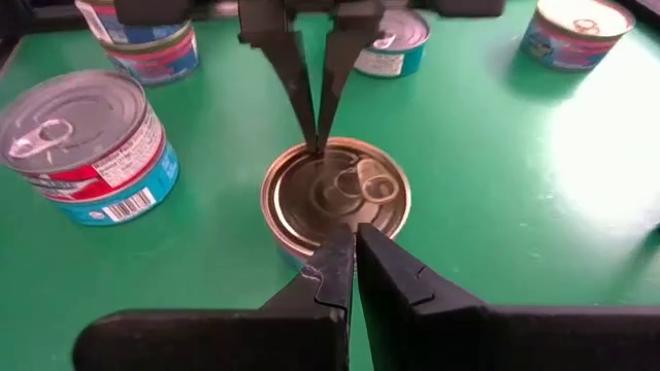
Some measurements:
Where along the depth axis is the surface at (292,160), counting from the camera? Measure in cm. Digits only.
20.3
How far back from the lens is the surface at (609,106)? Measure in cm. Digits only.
31.3
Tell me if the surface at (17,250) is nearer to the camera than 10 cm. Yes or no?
No
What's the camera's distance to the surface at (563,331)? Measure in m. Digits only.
0.035
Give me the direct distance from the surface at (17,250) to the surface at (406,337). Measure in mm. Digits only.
263
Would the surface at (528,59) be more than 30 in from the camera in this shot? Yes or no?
No
